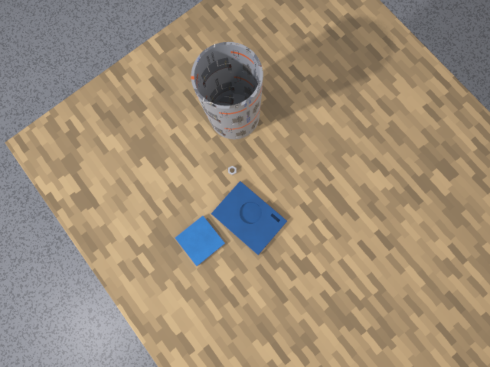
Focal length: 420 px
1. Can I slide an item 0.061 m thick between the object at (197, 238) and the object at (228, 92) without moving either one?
yes
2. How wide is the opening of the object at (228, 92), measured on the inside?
roughly 0.086 m
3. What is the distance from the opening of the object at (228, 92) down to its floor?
roughly 0.146 m
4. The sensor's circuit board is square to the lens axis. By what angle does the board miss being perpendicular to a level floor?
roughly 78 deg
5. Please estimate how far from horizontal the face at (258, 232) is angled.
roughly 0 deg
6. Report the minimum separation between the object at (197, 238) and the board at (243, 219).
roughly 0.011 m
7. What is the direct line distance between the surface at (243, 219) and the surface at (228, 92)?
roughly 0.210 m
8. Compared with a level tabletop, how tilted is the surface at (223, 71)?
roughly 88 deg
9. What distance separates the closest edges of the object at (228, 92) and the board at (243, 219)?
roughly 0.070 m
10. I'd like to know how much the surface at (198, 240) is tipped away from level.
roughly 0 deg
